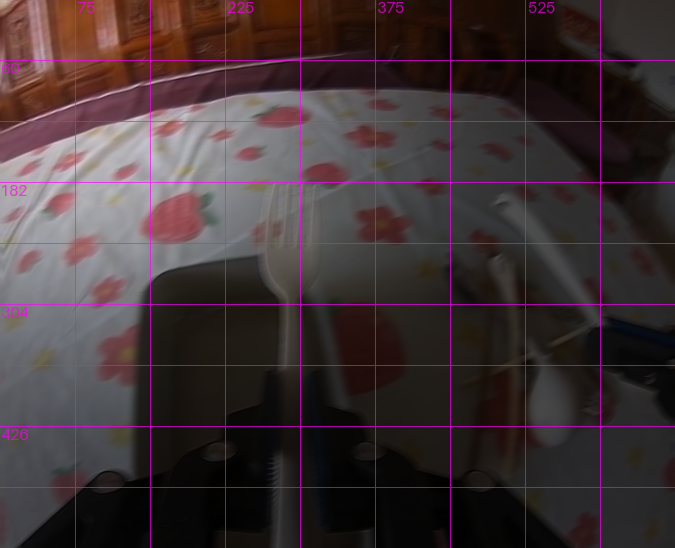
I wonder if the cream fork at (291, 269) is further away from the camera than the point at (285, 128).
No

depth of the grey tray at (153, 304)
22.5 centimetres

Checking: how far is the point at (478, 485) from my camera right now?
6.5 centimetres

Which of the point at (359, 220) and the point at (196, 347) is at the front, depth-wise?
The point at (196, 347)

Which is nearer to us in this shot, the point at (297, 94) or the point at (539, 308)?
The point at (539, 308)

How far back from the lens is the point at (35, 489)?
15.8 centimetres

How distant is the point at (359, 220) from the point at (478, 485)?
30.8 centimetres

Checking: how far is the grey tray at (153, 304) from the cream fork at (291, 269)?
12.7 centimetres

